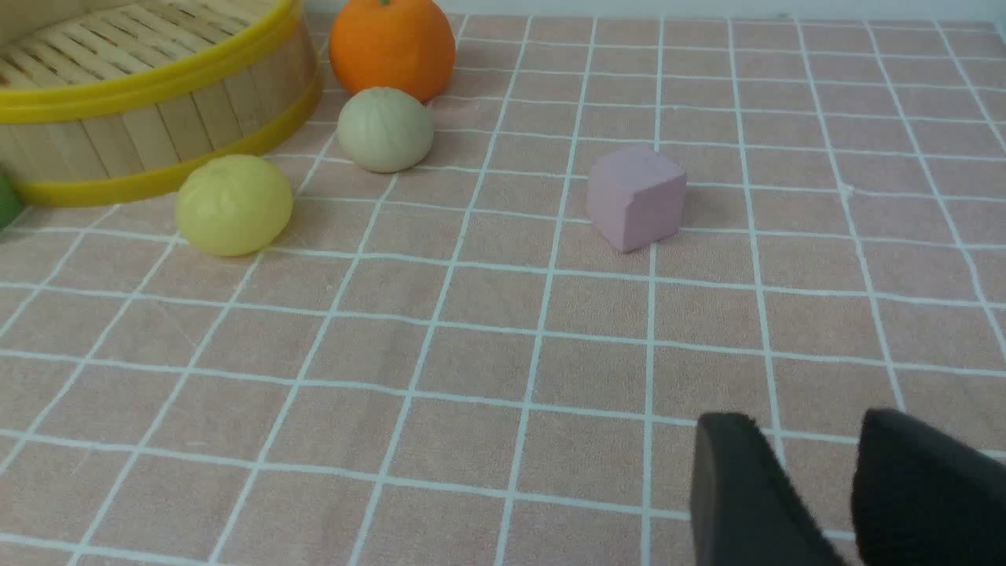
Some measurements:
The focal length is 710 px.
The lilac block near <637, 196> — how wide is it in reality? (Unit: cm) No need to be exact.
About 5 centimeters.
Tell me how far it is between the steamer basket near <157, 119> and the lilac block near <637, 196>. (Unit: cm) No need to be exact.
About 25 centimeters.
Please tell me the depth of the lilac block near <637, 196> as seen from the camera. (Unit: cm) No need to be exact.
About 33 centimeters.
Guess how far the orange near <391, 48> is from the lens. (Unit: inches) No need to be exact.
About 17 inches.
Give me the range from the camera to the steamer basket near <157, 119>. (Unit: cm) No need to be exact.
About 37 centimeters.
